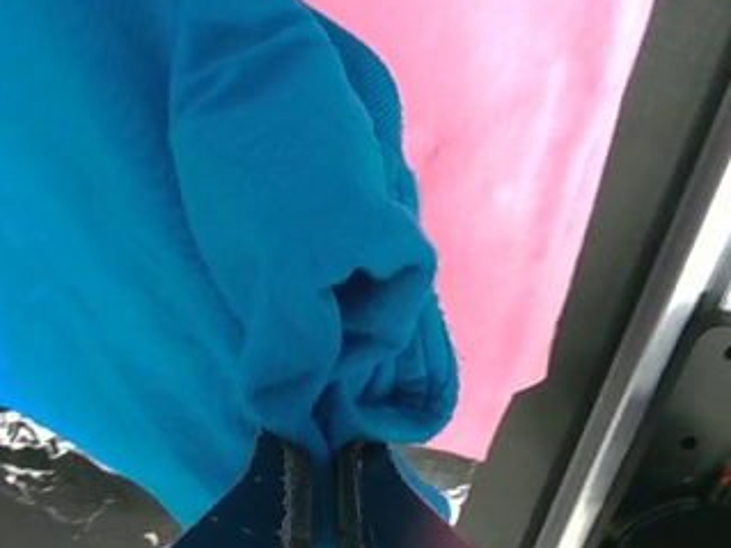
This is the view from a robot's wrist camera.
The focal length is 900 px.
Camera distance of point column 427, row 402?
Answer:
Looks like 0.150m.
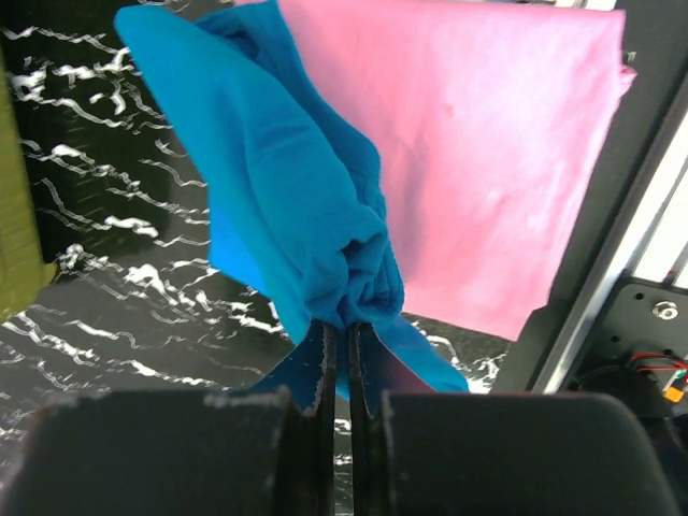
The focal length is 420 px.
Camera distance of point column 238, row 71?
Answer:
Looks like 0.172m.
